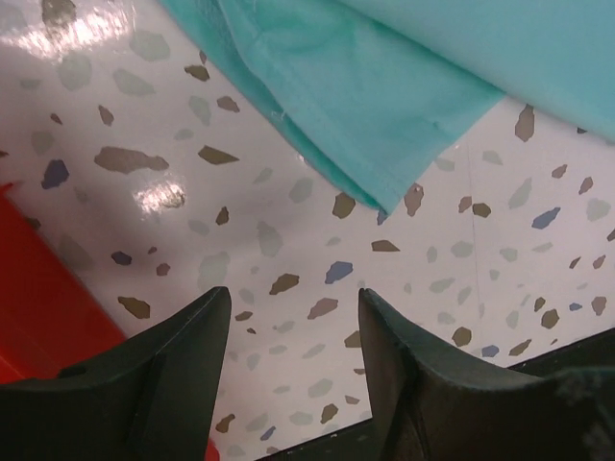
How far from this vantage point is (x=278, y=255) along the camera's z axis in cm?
20.7

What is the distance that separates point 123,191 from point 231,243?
2.25 inches

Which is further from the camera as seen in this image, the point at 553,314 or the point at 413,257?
the point at 553,314

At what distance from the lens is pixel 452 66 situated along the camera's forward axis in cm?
17.9

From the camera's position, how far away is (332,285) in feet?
0.732

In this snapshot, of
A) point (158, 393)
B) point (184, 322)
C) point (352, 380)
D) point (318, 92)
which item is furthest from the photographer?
point (352, 380)

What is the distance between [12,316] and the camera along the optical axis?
14.0 centimetres

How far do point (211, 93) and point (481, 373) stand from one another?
0.497 feet

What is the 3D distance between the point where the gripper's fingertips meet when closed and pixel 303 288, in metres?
0.072

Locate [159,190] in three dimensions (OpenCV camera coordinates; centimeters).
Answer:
(-7.4, -2.1, 17.9)

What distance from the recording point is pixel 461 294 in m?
0.246

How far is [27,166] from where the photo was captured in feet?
0.537

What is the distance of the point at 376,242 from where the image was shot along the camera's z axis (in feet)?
0.708

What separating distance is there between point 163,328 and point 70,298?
0.110 meters

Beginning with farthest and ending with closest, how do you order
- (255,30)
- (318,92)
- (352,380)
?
(352,380)
(318,92)
(255,30)

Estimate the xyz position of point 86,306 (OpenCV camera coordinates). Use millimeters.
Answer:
(-114, 37, 186)

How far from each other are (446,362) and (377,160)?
128 millimetres

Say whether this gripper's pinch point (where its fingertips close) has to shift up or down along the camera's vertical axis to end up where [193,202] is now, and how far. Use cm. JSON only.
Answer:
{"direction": "up", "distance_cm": 4.0}

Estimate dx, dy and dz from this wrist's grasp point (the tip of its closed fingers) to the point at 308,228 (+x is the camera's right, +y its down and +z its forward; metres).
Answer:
(0.006, -0.027, 0.055)

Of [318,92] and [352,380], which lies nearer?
[318,92]

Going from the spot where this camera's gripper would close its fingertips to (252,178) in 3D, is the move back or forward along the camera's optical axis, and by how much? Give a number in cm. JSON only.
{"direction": "forward", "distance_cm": 3.7}

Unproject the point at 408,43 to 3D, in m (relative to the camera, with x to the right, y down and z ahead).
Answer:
(0.044, -0.087, 0.171)

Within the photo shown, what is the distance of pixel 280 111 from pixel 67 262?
0.129m

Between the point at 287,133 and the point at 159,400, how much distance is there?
5.19 inches

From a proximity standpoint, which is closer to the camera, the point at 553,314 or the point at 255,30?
the point at 255,30

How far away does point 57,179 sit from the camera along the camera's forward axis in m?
0.168

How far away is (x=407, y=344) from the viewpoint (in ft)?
0.287
